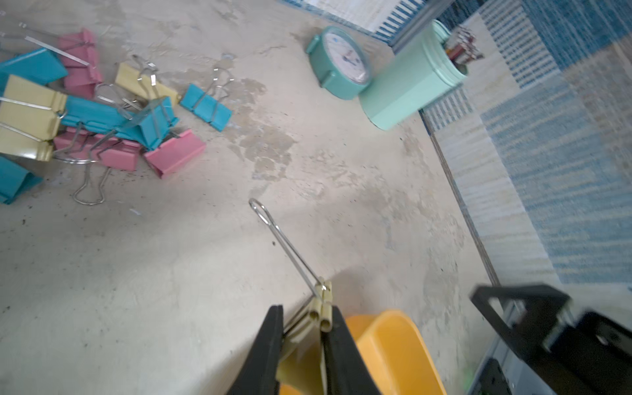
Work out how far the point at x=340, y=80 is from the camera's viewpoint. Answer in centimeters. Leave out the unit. 38.2
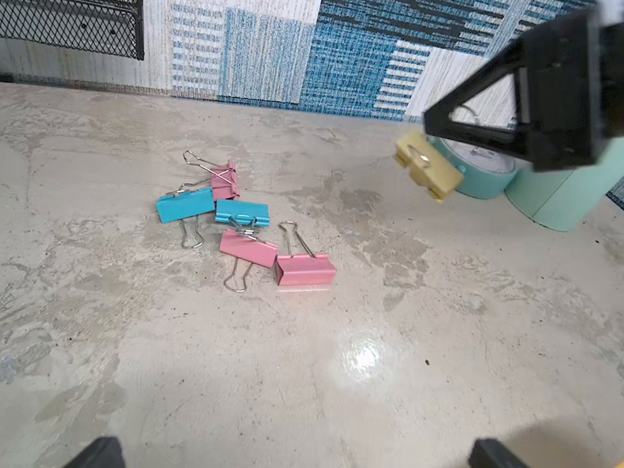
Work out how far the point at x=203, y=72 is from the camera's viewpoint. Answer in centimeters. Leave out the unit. 50.7
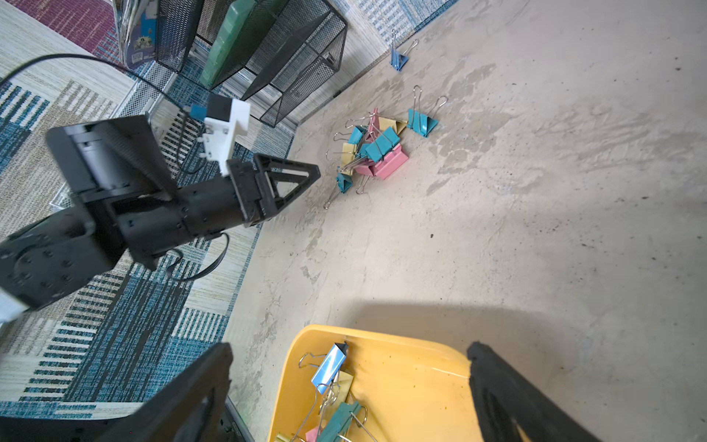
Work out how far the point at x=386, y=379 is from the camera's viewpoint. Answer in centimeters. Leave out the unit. 26.0
